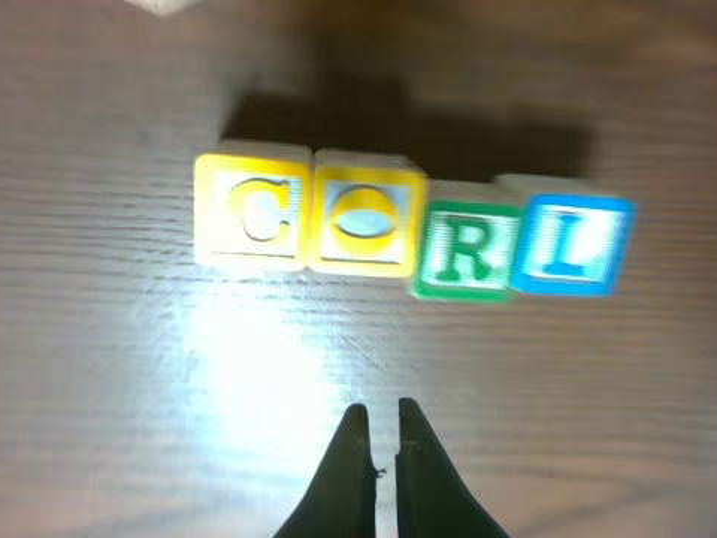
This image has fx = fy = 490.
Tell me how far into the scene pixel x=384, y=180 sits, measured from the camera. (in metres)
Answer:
0.127 m
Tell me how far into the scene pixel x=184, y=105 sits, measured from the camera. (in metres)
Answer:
0.145 m
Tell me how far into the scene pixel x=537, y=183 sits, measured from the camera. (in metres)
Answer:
0.154 m
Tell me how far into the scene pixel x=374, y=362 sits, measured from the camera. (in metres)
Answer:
0.182 m
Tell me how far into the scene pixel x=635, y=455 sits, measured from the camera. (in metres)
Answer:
0.210 m
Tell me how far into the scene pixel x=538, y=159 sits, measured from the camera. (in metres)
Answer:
0.160 m
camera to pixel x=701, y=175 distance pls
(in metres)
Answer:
0.166 m
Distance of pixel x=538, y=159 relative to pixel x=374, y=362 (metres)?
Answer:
0.093 m
